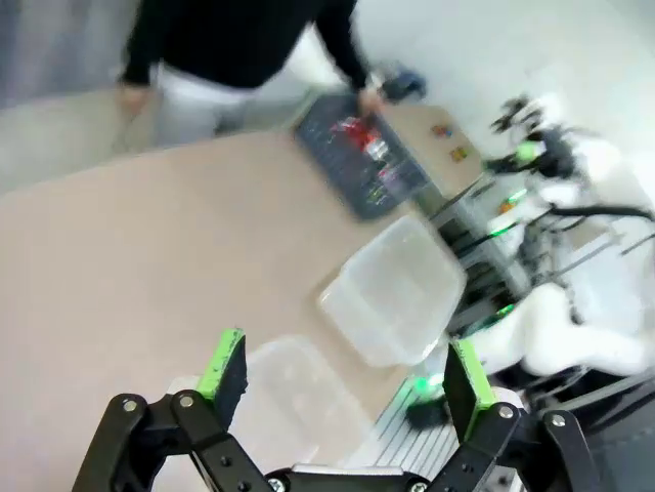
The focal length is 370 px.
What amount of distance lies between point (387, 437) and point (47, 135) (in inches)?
58.34

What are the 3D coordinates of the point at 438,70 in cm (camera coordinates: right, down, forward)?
(67.8, -110.5, 201.3)

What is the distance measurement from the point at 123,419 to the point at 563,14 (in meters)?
2.361

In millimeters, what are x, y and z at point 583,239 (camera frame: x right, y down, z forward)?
(1354, -64, 1633)

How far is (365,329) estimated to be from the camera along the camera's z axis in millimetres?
606

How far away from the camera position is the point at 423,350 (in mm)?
596

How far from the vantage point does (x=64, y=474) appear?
28.3 centimetres

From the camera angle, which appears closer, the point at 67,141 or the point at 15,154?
the point at 15,154

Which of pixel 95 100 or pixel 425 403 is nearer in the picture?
pixel 425 403

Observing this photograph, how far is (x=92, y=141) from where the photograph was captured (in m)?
1.171

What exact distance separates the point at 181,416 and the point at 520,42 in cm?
230.9

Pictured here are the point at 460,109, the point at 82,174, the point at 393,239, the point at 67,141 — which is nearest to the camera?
the point at 82,174

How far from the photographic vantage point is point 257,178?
2.317 feet

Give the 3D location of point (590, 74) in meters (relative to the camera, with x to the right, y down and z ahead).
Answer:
(1.466, -0.988, 1.528)

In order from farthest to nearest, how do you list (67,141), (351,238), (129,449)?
(67,141) → (351,238) → (129,449)

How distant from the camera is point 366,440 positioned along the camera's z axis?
0.455 metres

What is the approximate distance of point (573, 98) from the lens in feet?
5.417

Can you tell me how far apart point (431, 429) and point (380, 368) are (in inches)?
13.46

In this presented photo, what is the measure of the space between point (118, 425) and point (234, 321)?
1.498 ft

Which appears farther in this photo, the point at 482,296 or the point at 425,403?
the point at 482,296

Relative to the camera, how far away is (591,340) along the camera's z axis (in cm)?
66.2

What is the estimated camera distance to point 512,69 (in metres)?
1.782

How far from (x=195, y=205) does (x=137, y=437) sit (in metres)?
0.543
